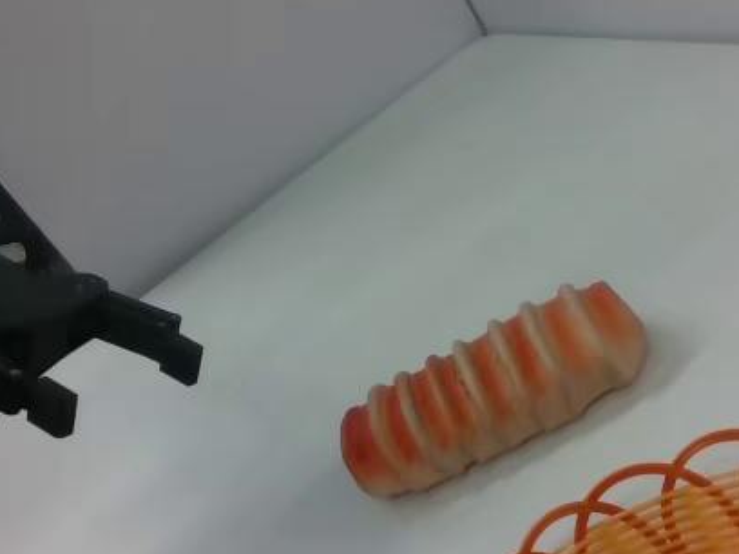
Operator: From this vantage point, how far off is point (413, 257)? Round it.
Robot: 71 centimetres
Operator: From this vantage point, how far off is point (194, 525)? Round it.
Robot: 59 centimetres
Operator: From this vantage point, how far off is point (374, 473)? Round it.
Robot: 49 centimetres
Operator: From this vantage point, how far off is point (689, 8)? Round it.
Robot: 72 centimetres
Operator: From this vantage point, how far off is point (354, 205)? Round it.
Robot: 84 centimetres
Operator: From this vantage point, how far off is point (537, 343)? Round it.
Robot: 48 centimetres
